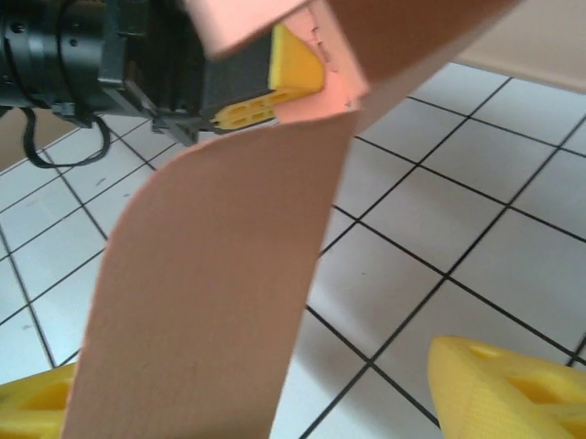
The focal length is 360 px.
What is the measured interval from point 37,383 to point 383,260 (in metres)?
0.294

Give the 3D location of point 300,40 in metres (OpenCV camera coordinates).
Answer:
(0.004, -0.093, 0.183)

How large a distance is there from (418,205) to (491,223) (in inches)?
2.64

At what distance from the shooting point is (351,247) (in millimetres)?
347

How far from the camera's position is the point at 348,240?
1.157 feet

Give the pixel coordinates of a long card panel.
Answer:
[211,274]

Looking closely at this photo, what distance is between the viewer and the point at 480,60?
1.627 ft

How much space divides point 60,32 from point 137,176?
1.095ft

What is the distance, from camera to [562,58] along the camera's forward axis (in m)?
0.434

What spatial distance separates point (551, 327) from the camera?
265mm

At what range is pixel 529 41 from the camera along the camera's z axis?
451 millimetres

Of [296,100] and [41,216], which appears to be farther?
[41,216]

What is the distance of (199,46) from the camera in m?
0.177

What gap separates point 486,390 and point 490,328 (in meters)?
0.243

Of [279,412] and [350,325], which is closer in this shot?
[279,412]

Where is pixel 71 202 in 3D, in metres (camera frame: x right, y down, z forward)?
(-0.296, -0.028, 0.481)

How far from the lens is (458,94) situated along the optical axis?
1.505ft

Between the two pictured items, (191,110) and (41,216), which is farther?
(41,216)
